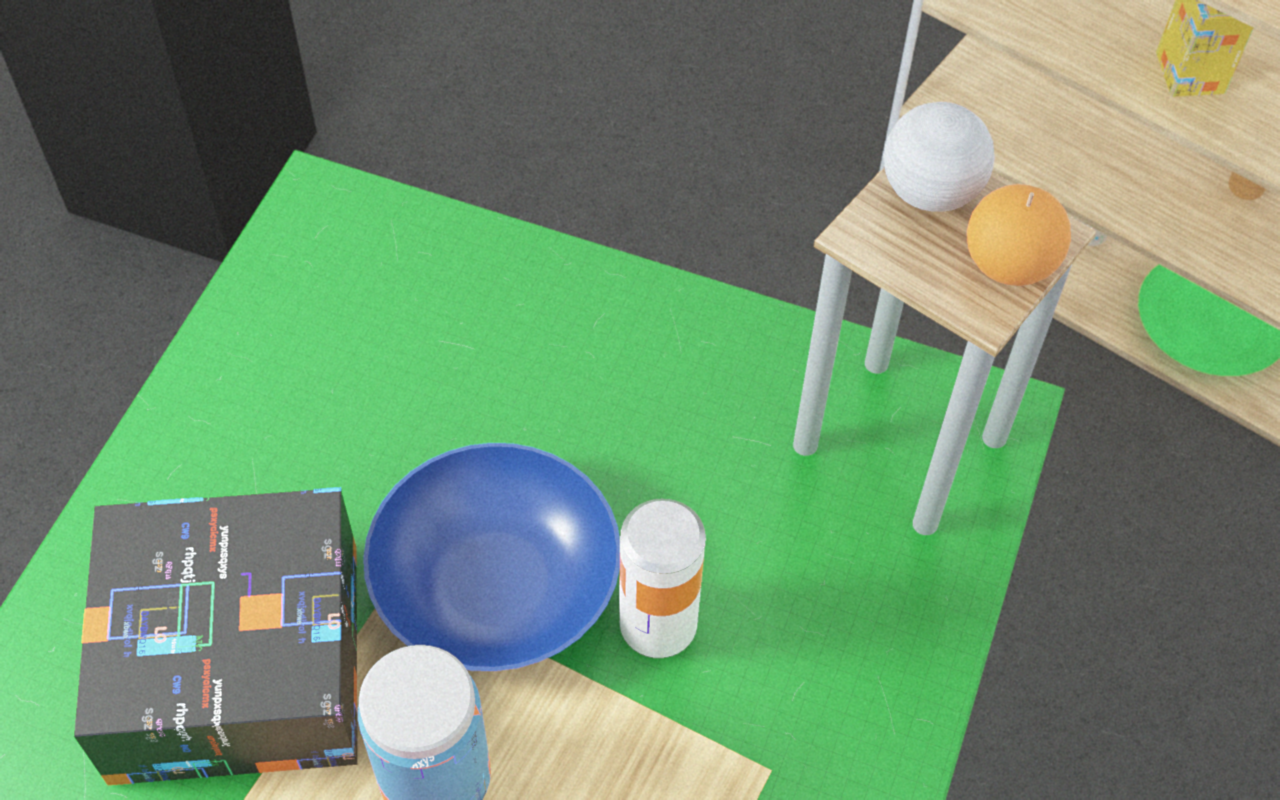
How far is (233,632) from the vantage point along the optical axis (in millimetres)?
1084

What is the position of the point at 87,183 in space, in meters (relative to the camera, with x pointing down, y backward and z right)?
(-0.306, -2.432, -0.782)

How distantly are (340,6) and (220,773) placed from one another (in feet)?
6.147

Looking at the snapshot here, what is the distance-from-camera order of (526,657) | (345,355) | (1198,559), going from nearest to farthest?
1. (526,657)
2. (345,355)
3. (1198,559)

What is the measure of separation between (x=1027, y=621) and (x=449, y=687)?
1.325m

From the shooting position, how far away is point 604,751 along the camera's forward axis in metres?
1.135

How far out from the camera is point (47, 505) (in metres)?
2.258

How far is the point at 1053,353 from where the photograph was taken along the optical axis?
2.414 meters

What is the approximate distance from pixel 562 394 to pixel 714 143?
54.85 inches

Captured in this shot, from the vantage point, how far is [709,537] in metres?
1.224

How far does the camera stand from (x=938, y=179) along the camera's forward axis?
40.39 inches

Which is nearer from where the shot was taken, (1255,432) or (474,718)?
(474,718)

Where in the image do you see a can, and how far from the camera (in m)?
(660, 577), 1.067 m

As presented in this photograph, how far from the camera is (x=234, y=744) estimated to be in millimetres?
1079

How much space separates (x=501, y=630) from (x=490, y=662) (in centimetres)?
3.8

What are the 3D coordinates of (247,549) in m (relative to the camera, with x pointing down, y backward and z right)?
(0.097, -1.116, -0.255)

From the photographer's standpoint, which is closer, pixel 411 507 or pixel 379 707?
pixel 379 707

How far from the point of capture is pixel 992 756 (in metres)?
2.089

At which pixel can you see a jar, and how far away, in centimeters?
(424, 727), 100.2 centimeters
